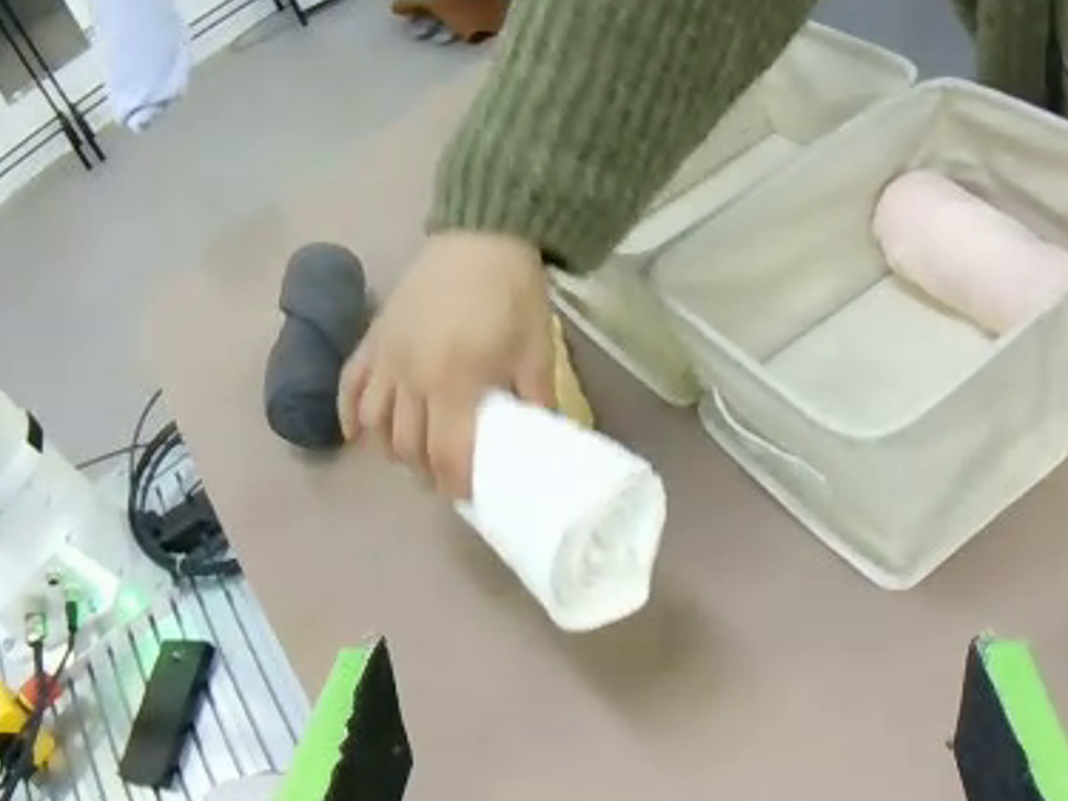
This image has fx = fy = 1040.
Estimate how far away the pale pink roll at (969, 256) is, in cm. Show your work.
Physical span ≈ 7.7 cm
Opposite edges: (943, 303), (996, 208)
Span in pixels = √((996 - 943)² + (303 - 208)²) = 109 px
Distance = focal length · physical span / span in pixels = 1040 · 7.7 / 109 = 73.5 cm
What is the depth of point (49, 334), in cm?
290.7
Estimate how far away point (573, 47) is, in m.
0.52
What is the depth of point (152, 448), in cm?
106.7
